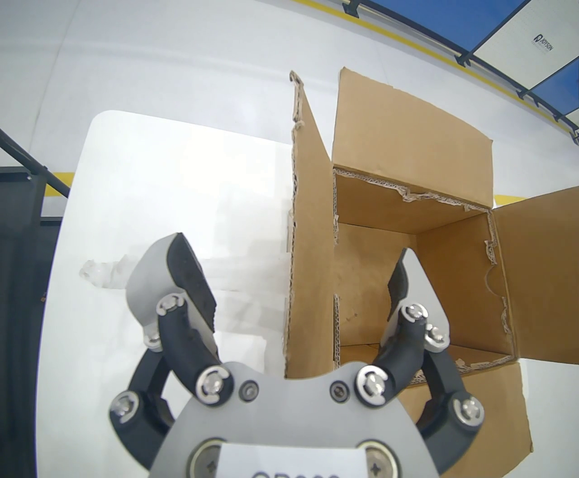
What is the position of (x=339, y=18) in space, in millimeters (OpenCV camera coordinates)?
(352, -1773, 1626)

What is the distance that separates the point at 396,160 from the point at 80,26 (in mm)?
1663

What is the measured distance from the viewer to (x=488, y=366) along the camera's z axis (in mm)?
262

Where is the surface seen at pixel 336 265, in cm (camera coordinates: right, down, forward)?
(7.6, 4.7, 39.2)

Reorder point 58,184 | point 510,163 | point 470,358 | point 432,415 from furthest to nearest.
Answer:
point 510,163, point 58,184, point 470,358, point 432,415

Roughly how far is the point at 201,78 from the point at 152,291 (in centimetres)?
139.1

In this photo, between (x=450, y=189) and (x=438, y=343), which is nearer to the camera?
(x=438, y=343)

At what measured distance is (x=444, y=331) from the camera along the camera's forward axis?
0.270 feet

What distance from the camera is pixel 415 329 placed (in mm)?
80

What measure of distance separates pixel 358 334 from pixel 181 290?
0.361 meters

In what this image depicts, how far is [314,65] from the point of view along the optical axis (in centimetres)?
139.3

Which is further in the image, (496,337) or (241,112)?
(241,112)

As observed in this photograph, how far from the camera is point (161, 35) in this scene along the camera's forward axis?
3.508ft

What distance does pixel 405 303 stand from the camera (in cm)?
8.8

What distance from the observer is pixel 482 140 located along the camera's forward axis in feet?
1.132

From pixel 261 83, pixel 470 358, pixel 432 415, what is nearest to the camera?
pixel 432 415

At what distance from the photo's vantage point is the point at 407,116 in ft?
0.940

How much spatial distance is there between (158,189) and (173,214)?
4.7cm

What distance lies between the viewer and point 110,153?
31.5 centimetres

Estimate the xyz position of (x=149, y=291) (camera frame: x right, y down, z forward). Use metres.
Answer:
(-0.057, 0.021, 0.084)

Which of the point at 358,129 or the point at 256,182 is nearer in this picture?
the point at 358,129

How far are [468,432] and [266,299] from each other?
305mm

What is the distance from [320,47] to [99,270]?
1883mm
